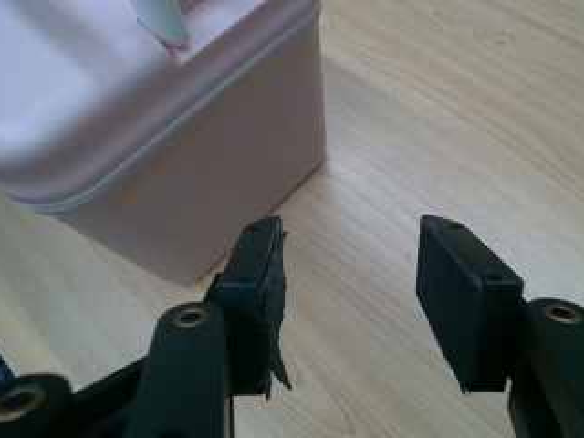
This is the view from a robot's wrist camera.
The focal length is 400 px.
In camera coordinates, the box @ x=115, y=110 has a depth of 13.9 cm.
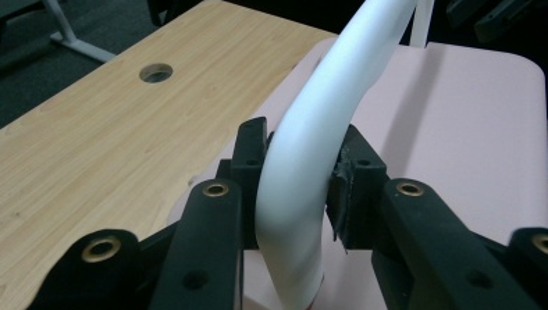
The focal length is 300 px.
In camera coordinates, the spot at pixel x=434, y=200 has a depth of 7.3 cm.
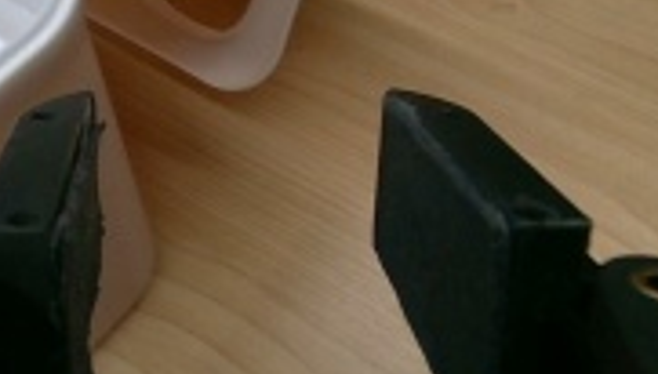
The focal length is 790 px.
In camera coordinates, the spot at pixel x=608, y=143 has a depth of 29.8 cm.
